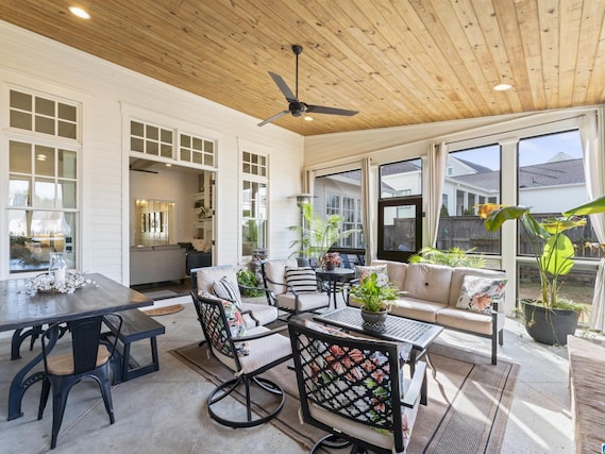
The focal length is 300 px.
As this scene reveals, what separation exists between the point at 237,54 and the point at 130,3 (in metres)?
1.25

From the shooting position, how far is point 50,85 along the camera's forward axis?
3840mm

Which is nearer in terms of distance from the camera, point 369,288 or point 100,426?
point 100,426

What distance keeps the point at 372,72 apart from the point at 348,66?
14.1 inches

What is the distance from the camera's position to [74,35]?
3652mm

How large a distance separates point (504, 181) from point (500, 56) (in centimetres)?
239

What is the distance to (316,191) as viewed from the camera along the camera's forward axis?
301 inches

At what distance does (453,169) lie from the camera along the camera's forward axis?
566 cm

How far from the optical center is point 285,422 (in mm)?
2174

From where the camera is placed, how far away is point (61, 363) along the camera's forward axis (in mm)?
2129

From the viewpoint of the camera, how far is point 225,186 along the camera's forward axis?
5.98 metres

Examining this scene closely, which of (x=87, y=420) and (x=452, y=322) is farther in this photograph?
(x=452, y=322)

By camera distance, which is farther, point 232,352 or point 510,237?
point 510,237

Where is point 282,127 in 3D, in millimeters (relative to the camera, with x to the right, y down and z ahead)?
(-486, -2348, 6921)

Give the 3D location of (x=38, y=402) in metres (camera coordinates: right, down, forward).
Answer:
(-2.20, 1.46, 2.35)

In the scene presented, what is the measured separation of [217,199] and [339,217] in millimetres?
2658

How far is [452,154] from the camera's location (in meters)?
5.68

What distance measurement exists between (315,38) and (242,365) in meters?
3.38

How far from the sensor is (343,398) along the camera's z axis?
4.88 feet

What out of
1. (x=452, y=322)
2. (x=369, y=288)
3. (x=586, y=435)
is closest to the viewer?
(x=586, y=435)

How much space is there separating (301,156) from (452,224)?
388cm

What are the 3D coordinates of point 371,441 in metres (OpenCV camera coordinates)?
(0.33, 1.05, 1.46)

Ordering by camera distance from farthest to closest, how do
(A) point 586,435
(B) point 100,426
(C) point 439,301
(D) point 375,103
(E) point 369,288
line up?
(D) point 375,103, (C) point 439,301, (E) point 369,288, (B) point 100,426, (A) point 586,435
